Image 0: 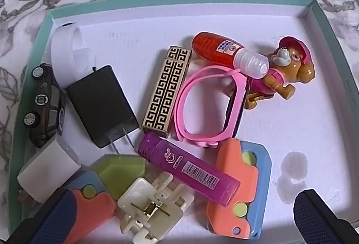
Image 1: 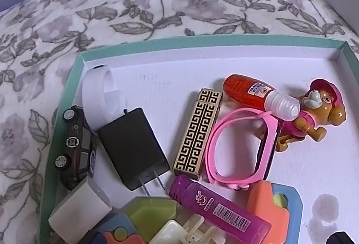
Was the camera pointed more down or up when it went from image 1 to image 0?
down
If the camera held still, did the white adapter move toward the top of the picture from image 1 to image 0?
yes
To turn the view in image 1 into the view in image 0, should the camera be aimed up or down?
down
